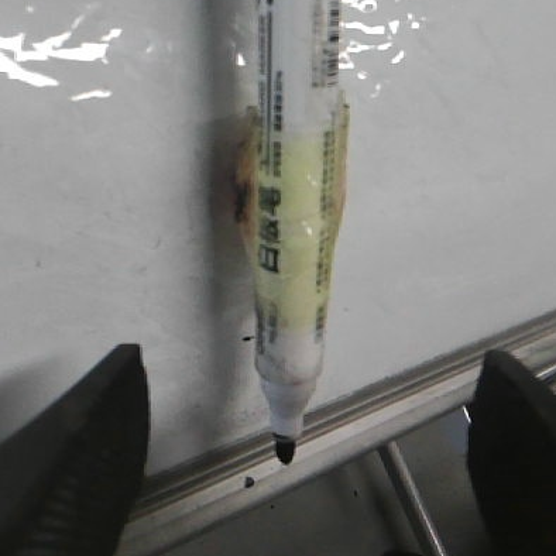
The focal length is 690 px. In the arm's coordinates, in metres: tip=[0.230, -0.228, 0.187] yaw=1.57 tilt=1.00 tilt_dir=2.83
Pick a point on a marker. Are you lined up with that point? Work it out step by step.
Marker: at (295, 171)
Going straight down, the gripper lands at: (184, 468)
Error right in the picture: about -0.009 m, after correcting for the viewing angle (in raw pixels, the point is right of the landing spot)
Error up in the picture: about 0.038 m
Picture right, in the arm's axes = (cos(yaw), sin(yaw)) = (cos(1.57), sin(1.57)) = (0.001, 1.000)
Picture up, in the arm's axes = (-sin(yaw), cos(yaw)) = (-1.000, 0.001)
Move = error right * picture right + error up * picture up = -0.009 * (0.001, 1.000) + 0.038 * (-1.000, 0.001) = (-0.038, -0.009) m
New position = tip + move = (0.230, -0.228) + (-0.038, -0.009) = (0.192, -0.237) m
Length of the move = sqrt((-0.038)^2 + (-0.009)^2) = 0.039 m
Lined up (within 0.02 m)? 0.039 >= 0.02, so no
